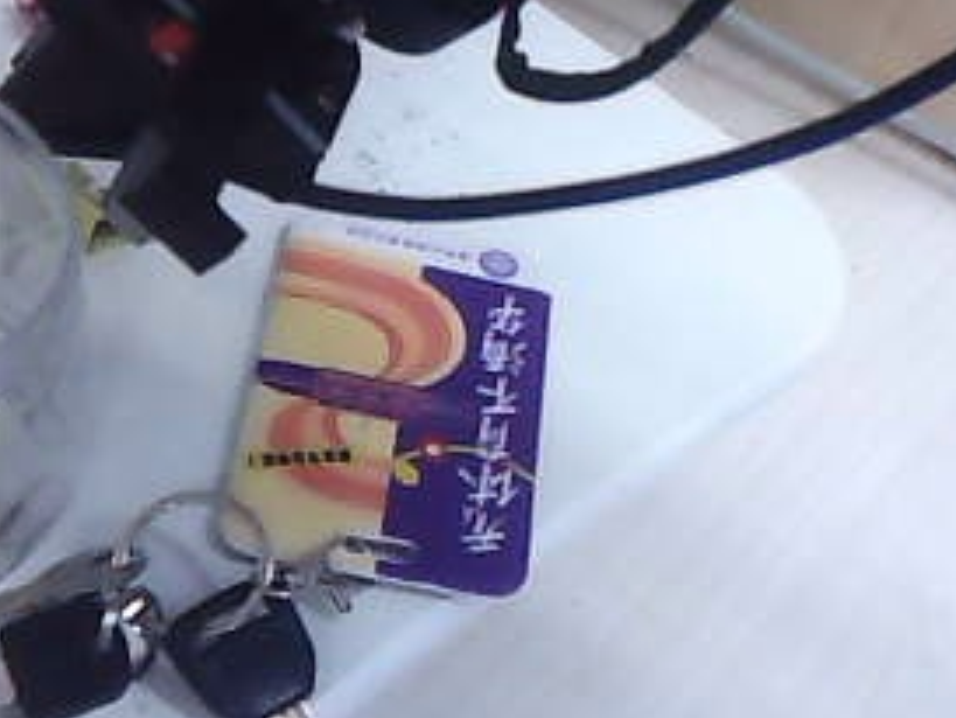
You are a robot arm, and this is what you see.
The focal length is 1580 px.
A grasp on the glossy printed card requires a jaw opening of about 6.8 cm.
